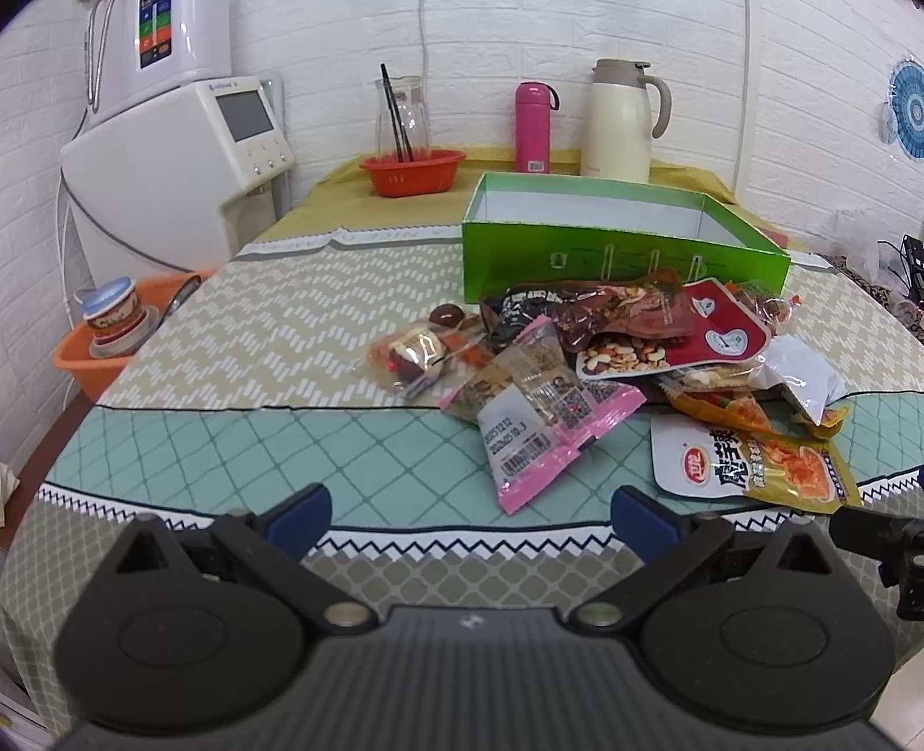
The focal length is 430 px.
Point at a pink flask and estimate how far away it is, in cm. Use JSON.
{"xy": [537, 100], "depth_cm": 62.7}
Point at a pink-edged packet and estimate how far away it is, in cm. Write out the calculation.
Position in the image: (537, 415)
Opposite edges: (494, 359), (578, 458)
Apparent span = √((578 − 494)² + (458 − 359)²) = 130 px
Real span ≈ 6.4 cm
Depth = focal length × real span ÷ apparent span = 430 × 6.4 ÷ 130 = 21.2 cm
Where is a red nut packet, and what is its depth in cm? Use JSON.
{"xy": [729, 332], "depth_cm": 22.7}
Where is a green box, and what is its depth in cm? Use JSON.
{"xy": [527, 227], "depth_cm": 30.2}
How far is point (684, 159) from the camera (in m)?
0.739
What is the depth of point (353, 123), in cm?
70.7
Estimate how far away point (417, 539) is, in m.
0.179
